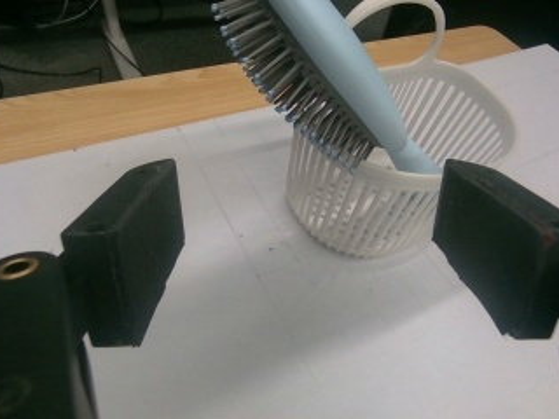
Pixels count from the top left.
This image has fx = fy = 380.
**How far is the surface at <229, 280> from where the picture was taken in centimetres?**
24.4

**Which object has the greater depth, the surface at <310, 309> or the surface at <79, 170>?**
surface at <79, 170>

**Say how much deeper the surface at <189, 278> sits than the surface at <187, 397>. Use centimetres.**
4.0

